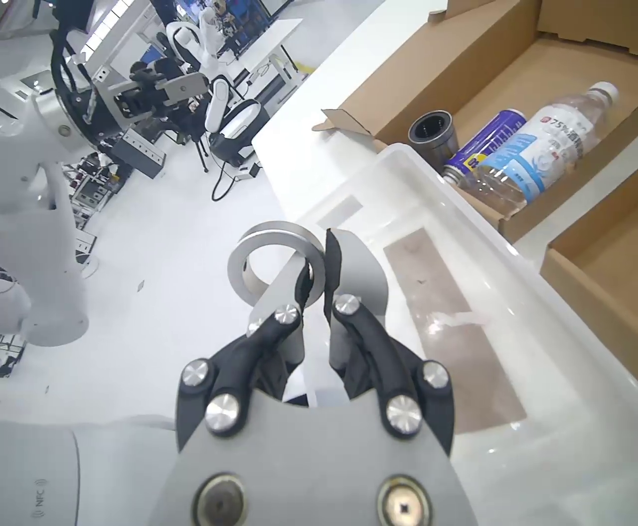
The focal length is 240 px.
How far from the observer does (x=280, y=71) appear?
2521mm

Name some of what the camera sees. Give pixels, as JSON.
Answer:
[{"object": "clear bin", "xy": [452, 196]}]

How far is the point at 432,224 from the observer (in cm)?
30.2

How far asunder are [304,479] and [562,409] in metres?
0.246

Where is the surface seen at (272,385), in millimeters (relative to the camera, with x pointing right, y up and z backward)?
(-15, -45, -81)

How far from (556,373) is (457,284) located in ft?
0.360

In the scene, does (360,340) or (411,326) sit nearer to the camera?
(360,340)

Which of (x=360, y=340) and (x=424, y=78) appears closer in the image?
(x=360, y=340)

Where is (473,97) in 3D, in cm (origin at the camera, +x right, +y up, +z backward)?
(23.2, 23.2, -34.1)

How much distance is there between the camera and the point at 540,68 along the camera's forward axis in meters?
0.294

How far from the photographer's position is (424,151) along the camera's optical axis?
11.17 inches

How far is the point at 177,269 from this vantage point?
2.457 metres

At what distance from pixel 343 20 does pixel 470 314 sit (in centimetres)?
423.9

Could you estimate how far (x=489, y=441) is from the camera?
0.625 ft

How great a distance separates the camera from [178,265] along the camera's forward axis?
8.147 feet

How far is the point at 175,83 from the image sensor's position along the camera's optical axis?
0.253m

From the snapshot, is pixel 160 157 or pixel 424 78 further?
pixel 160 157

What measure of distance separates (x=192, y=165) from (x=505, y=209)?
4.276 m
